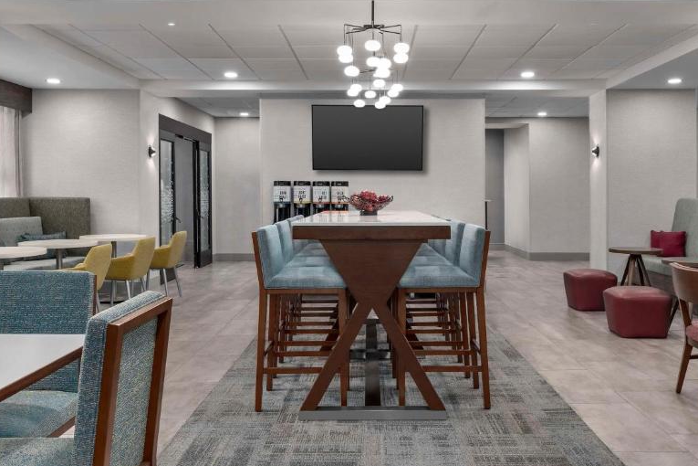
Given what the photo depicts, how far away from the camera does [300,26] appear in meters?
6.59

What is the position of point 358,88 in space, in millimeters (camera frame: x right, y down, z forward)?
(90, -1395, 6870)

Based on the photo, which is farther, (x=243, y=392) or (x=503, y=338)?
(x=503, y=338)

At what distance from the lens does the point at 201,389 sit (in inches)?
174

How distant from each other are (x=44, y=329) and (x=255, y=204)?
11.1 m

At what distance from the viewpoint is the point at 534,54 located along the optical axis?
7.89 m

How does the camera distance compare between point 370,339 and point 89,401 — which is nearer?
point 89,401

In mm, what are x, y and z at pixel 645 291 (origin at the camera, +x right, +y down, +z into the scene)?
(2564, 509, 6025)

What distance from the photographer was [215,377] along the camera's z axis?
186 inches

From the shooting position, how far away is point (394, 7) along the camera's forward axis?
573 cm

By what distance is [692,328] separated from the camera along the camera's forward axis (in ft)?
13.1

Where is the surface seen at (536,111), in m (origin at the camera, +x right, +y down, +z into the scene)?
(3.36, -2.16, 12.60)

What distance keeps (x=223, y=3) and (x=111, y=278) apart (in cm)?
331

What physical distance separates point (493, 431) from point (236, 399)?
1.53m

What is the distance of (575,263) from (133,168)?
8.14 m

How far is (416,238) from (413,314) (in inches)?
74.3

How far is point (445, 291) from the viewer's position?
3.90 meters

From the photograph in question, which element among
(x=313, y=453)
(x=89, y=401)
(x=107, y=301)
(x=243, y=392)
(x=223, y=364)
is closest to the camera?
(x=89, y=401)

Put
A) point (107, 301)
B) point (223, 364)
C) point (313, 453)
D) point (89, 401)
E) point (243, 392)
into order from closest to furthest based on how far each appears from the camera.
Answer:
point (89, 401) < point (313, 453) < point (243, 392) < point (223, 364) < point (107, 301)

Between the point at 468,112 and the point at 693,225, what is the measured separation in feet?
11.2

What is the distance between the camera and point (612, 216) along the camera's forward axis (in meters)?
9.40

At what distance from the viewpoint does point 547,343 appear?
19.0 ft

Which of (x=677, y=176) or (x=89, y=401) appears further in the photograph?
(x=677, y=176)
